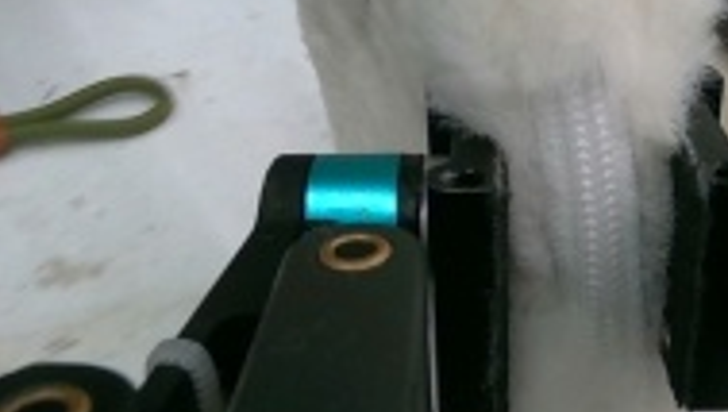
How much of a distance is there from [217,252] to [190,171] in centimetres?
4.5

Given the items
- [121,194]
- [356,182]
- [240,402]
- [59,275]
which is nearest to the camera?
[240,402]

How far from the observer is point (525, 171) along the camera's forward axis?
98 millimetres

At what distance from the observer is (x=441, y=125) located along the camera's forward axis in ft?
0.337

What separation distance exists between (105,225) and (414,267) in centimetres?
28.0

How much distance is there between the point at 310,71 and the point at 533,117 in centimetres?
31.9

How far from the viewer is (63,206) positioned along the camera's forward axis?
0.340 metres

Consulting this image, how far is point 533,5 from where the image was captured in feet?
0.313

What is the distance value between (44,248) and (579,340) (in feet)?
0.858

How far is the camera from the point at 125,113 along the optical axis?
37.7cm

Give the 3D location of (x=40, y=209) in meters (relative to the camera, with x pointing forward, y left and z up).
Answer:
(0.338, 0.119, -0.001)

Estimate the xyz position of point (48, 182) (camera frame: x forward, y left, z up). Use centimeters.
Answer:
(34.7, 12.0, 1.0)

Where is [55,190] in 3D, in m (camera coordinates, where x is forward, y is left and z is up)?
(0.345, 0.116, 0.007)

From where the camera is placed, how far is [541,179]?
9.7 centimetres

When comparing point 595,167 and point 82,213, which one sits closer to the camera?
point 595,167

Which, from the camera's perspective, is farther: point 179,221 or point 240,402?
point 179,221

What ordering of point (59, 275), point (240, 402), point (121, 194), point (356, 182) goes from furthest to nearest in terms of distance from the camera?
1. point (121, 194)
2. point (59, 275)
3. point (356, 182)
4. point (240, 402)

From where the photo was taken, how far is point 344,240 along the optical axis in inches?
3.05

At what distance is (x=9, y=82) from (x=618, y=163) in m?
0.345

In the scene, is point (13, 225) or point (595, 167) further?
point (13, 225)

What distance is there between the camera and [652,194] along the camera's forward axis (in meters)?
0.097

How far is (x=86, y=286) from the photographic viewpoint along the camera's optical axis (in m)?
0.315

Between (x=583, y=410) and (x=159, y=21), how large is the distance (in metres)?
0.359
